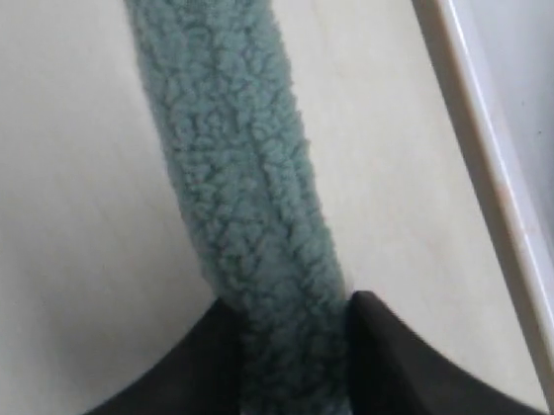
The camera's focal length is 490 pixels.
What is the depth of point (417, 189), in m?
0.13
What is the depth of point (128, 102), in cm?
11.0
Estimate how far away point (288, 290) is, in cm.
11.1
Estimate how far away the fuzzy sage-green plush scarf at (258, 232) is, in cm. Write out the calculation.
Physical size ≈ 3.0 cm
Endpoints: (196, 248), (322, 216)
Size in pixels = sqrt((322 - 196)^2 + (248 - 216)^2) = 130 px
Distance from the camera = focal length * physical size / size in pixels = 490 * 3.0 / 130 = 11.3 cm
